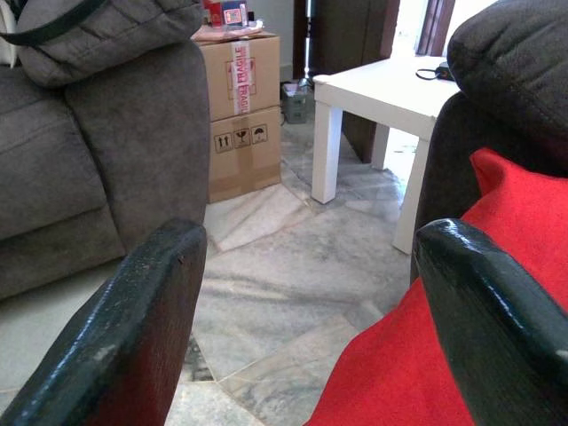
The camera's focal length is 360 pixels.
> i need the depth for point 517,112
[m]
0.319
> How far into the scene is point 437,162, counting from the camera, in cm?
45.7
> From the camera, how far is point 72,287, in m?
0.804
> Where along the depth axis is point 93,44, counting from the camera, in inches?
20.1
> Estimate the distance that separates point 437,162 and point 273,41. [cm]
63.1
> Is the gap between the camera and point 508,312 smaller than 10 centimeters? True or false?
true
